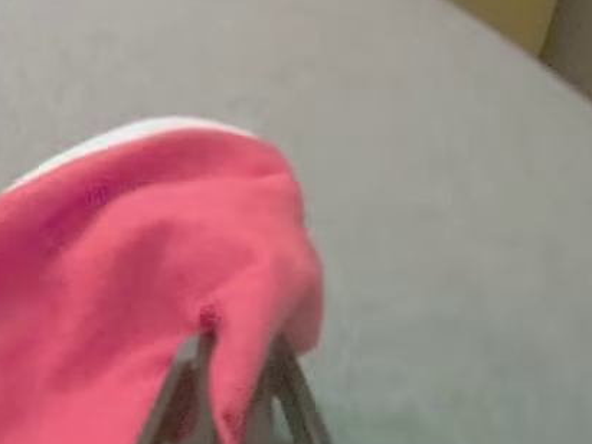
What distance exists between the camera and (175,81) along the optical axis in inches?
11.70

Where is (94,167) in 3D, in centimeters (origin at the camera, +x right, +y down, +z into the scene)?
(-3.9, -1.0, 13.4)

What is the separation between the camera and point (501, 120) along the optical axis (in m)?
0.30

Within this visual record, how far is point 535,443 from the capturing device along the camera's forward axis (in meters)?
0.18

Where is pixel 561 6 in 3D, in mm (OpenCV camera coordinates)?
(240, -195, 699)

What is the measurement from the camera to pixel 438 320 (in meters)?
0.21

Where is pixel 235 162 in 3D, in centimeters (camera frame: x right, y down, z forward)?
(-1.2, -1.1, 14.0)

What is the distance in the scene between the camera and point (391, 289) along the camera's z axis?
21.6 cm

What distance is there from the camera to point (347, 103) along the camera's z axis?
30.0cm

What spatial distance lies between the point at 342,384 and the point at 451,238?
0.07 metres

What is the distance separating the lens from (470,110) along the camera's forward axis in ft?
1.01

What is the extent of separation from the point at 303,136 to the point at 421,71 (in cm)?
8.6

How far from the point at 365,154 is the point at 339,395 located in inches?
4.45

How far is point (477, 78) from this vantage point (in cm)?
33.3

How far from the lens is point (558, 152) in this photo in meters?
0.29

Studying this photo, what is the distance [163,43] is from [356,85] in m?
0.09
